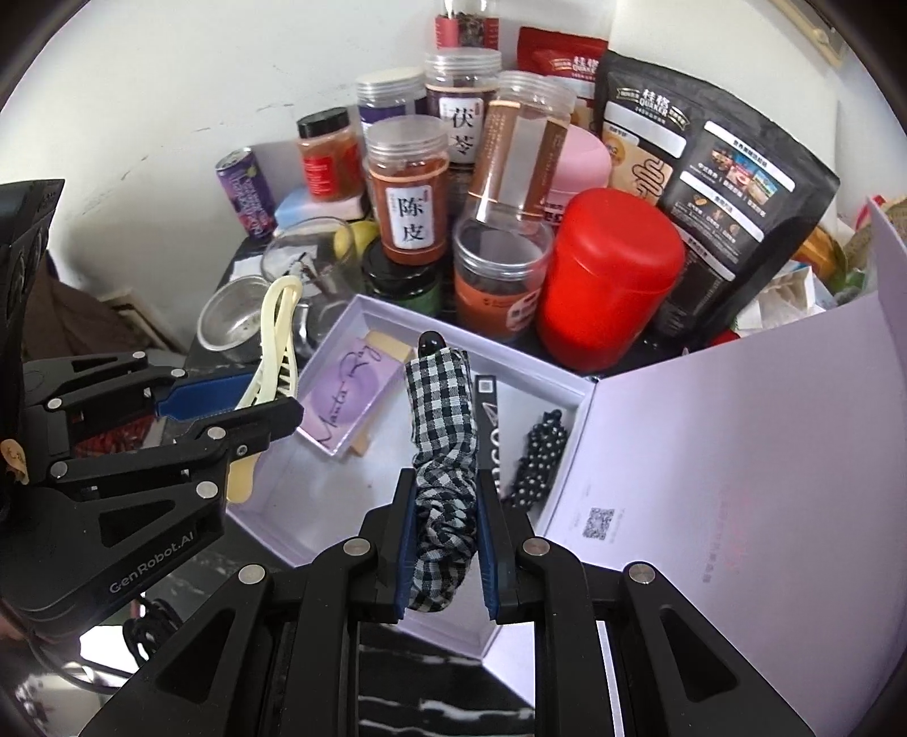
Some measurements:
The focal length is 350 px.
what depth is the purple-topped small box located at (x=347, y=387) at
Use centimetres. 26.1 centimetres
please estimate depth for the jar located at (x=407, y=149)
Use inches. 7.6 inches
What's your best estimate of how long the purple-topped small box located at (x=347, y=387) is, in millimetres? 87 millimetres
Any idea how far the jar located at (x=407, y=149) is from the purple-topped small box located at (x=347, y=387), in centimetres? 18.0 centimetres
